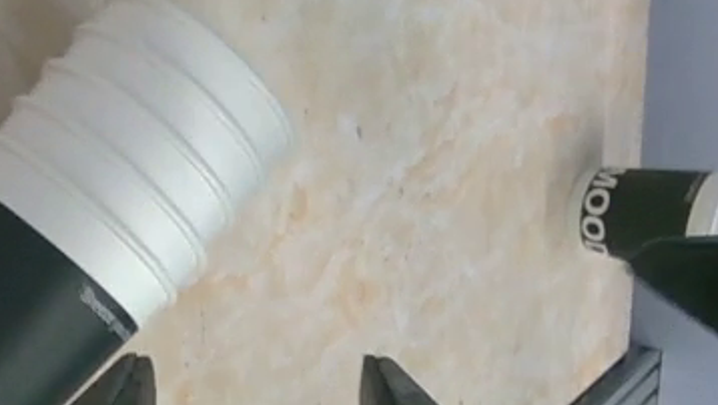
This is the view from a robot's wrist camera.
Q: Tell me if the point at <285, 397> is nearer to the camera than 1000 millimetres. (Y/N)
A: Y
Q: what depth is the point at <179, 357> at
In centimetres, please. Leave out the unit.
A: 39.7
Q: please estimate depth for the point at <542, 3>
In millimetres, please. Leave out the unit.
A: 608
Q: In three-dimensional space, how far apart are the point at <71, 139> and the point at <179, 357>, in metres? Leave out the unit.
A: 0.169
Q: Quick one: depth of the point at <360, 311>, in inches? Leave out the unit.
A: 19.8
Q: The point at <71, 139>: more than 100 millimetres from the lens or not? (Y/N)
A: Y
